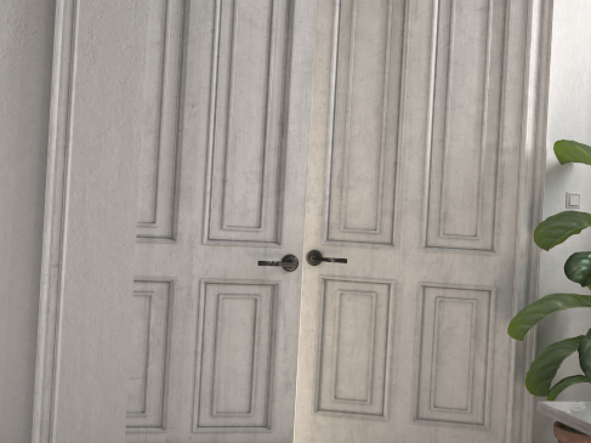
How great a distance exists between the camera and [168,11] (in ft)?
15.7

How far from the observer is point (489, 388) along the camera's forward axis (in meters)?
5.35

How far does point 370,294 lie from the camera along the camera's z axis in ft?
17.8

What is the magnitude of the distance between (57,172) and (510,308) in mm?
2279

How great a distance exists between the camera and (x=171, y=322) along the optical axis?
486cm

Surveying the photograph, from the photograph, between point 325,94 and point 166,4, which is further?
point 325,94

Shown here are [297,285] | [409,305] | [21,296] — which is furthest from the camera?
[409,305]

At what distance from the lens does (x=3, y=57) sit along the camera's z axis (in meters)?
4.58

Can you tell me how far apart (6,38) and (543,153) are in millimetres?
2590

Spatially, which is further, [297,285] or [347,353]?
[347,353]

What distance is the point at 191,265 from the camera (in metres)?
4.88

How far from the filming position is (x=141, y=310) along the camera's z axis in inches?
191

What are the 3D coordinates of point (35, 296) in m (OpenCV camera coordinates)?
(-1.13, 0.33, 4.68)

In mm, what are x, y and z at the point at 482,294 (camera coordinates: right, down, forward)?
(917, 356, 5360)

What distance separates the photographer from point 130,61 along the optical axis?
4735 mm

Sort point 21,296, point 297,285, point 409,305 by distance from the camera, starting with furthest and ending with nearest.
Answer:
point 409,305 > point 297,285 > point 21,296

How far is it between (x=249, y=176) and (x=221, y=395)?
1.01 metres

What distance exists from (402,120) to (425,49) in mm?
372

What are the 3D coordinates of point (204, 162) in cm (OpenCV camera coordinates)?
(-41, -27, 487)

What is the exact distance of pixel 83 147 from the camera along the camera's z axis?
185 inches

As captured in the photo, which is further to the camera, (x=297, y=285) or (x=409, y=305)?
(x=409, y=305)

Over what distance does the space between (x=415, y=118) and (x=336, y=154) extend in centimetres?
43

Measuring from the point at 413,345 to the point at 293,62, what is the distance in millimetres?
1534
